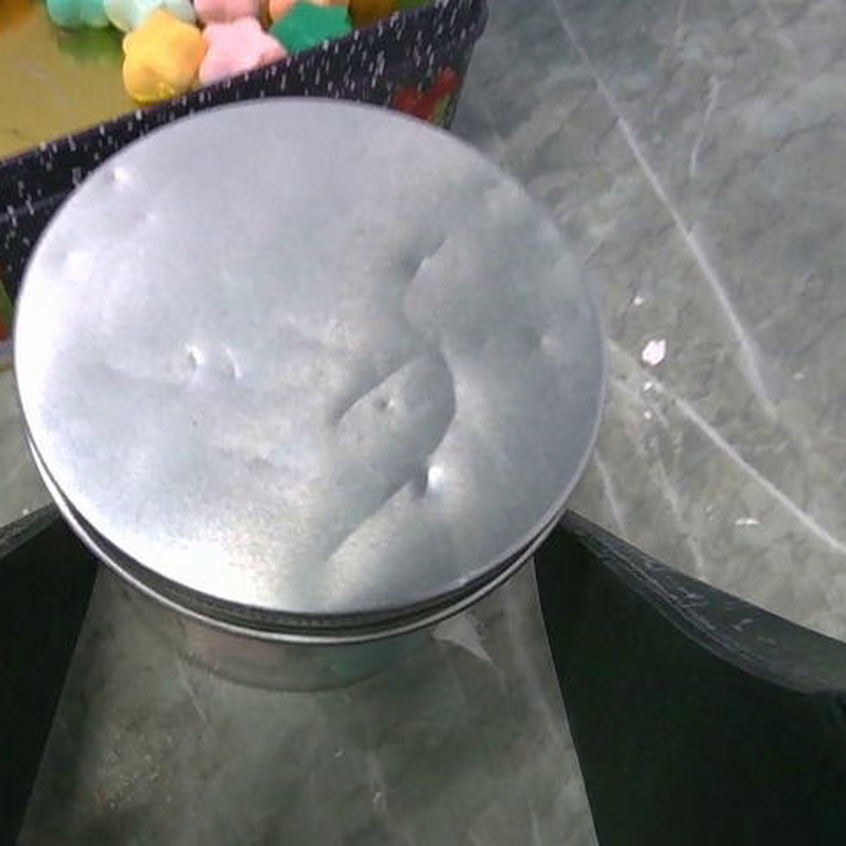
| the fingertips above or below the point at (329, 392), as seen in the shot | below |
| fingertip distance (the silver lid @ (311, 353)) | 55 millimetres |
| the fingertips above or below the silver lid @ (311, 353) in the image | below |
